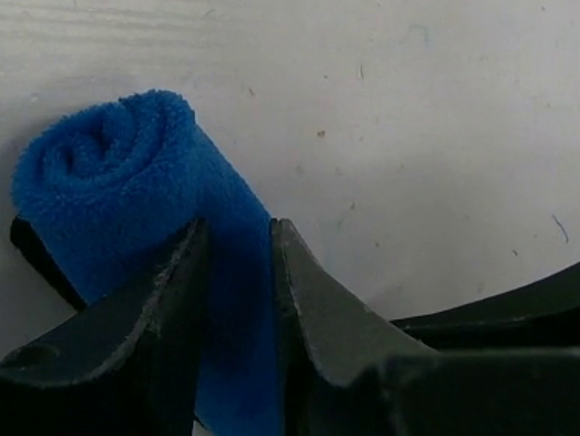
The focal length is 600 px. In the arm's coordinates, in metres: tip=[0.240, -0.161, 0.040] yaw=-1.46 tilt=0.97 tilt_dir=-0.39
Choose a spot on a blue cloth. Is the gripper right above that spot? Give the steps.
Blue cloth: at (125, 171)
Spot straight below the gripper: (239, 228)
Gap right in the image ≈ -0.032 m
Gap up in the image ≈ 0.017 m
Image right, in the arm's axes = (cos(yaw), sin(yaw)) = (cos(-1.46), sin(-1.46)) = (0.111, -0.994)
Image up, in the arm's axes = (-sin(yaw), cos(yaw)) = (0.994, 0.111)
Move = gap right * image right + gap up * image up = -0.032 * (0.111, -0.994) + 0.017 * (0.994, 0.111) = (0.013, 0.034) m
Target = tip + move = (0.240, -0.161) + (0.013, 0.034) = (0.253, -0.127) m
Length of the move = sqrt(0.013^2 + 0.034^2) = 0.036 m
Lined up (within 0.02 m)? 0.036 >= 0.02, so no
